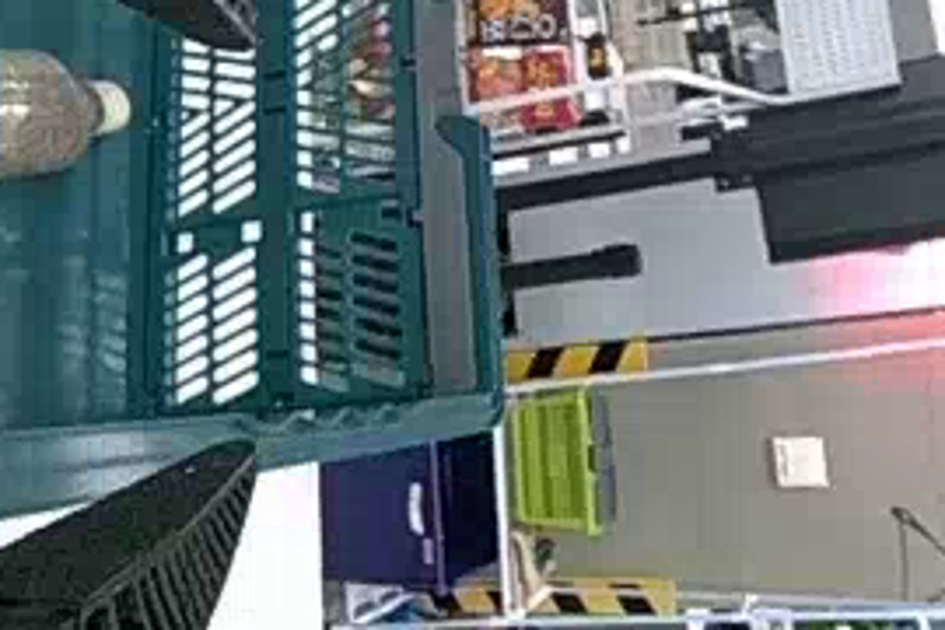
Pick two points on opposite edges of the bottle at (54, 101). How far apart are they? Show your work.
Real span ≈ 6.4 cm
Edges: (54, 57), (54, 173)
Span in the image = 173 - 57 = 116 px
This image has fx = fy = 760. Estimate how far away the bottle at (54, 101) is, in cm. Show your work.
Distance from the camera = focal length × real span / span in the image = 760 × 6.4 / 116 = 41.9 cm
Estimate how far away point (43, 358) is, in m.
0.426
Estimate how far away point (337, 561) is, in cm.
170.4
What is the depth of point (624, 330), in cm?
218.1
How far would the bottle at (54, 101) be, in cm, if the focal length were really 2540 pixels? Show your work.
Distance from the camera = focal length × real span / span in the image = 2540 × 6.4 / 116 = 140.1 cm
